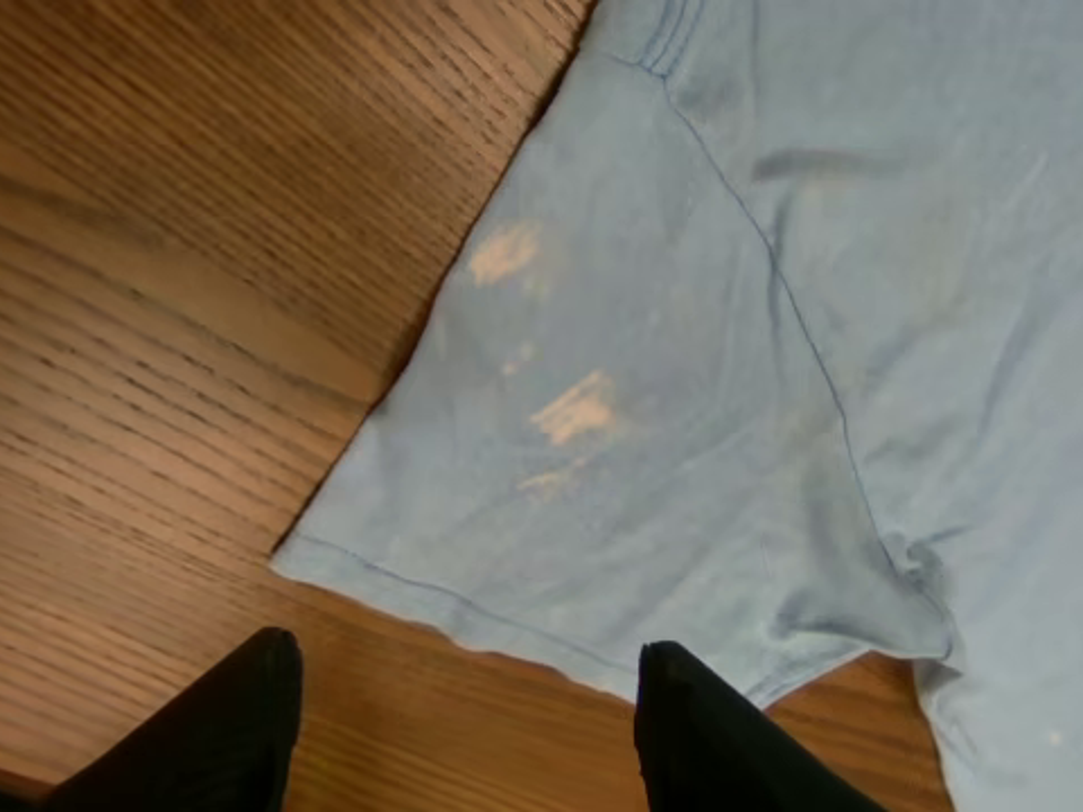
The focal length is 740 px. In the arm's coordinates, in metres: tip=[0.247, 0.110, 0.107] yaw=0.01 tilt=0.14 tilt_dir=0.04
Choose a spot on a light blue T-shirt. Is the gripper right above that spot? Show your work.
Light blue T-shirt: pixel (779, 429)
Spot straight below the gripper: (412, 344)
Error right in the image ≈ 0.114 m
Error up in the image ≈ -0.034 m
Image right, in the arm's axes = (cos(yaw), sin(yaw)) = (cos(0.01), sin(0.01)) = (1.000, 0.010)
Image up, in the arm's axes = (-sin(yaw), cos(yaw)) = (-0.010, 1.000)
Move = error right × image right + error up × image up = 0.114 × (1.000, 0.010) + (-0.034) × (-0.010, 1.000) = (0.114, -0.033) m
Target = tip + move = (0.247, 0.110) + (0.114, -0.033) = (0.361, 0.077) m
Length of the move = √(0.114² + (-0.033)²) = 0.119 m
Lined up (within 0.02 m)? 0.119 ≥ 0.02, so no
